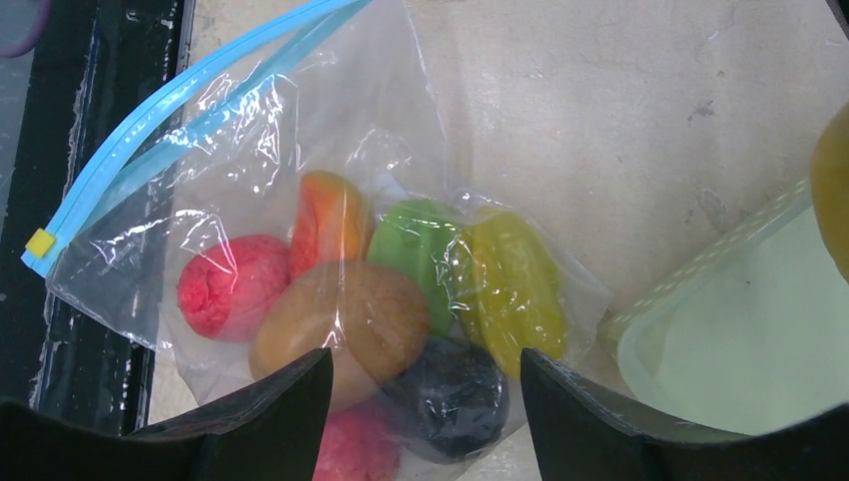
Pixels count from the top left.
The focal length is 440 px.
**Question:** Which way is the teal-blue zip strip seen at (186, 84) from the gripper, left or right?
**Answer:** Left!

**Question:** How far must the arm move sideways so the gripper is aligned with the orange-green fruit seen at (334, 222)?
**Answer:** Probably 5.2 cm to the left.

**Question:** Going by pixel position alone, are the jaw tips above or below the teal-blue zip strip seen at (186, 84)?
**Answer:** In the image, the jaw tips are below the teal-blue zip strip seen at (186, 84).

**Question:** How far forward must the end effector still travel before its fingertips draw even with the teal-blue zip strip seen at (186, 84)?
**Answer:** 12.1 cm forward.

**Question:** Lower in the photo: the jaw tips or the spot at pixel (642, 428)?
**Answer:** In the photo, the spot at pixel (642, 428) appears lower than the jaw tips.

